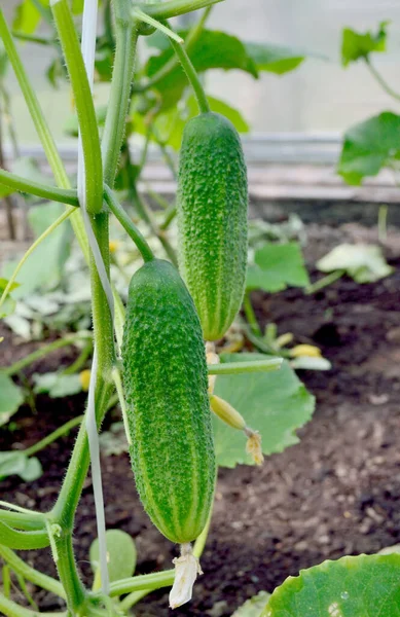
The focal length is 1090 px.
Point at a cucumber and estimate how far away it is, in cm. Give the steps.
Pixel: (168, 403)
Endpoints: (155, 259), (182, 543)
Size in the image = sqrt((182 - 155)**2 + (543 - 259)**2) = 285 px
True size ~ 11.0 cm
Distance = focal length * true size / size in the image = 1090 * 11.0 / 285 = 42.1 cm
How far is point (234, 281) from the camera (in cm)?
48.6
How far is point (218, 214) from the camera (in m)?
0.477
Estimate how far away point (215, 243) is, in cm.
47.8
